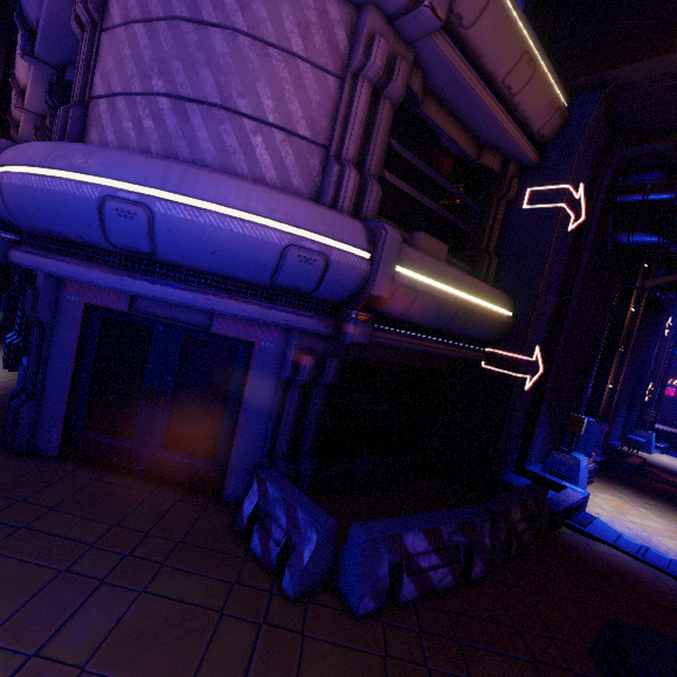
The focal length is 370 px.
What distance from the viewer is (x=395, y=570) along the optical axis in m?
4.69

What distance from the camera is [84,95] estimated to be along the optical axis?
18.7 feet

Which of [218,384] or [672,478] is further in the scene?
[672,478]

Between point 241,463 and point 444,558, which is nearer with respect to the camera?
point 444,558

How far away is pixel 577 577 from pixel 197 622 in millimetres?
6029

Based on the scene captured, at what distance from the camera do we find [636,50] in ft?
24.1

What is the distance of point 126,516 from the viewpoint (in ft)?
16.6

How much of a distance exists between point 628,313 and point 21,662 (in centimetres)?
1816

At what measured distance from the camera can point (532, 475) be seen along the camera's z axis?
9.99 meters

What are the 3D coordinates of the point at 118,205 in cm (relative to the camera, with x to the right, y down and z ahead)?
(-249, -151, 418)

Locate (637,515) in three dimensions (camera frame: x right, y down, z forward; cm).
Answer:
(776, 459, 988)

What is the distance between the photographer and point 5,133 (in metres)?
19.3

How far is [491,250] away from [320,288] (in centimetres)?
575

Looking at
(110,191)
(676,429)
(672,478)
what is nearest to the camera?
(110,191)

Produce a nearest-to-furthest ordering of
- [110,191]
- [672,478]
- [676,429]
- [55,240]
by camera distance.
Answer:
[110,191], [55,240], [672,478], [676,429]

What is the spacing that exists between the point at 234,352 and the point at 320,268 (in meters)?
2.13

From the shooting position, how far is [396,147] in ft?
22.3

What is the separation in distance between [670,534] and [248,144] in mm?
12350

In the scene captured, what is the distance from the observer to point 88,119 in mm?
5643

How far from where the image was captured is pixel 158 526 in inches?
197

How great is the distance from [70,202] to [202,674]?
16.5ft

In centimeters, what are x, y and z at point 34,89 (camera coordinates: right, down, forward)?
(-881, -721, 1067)

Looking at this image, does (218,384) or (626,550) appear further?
(626,550)
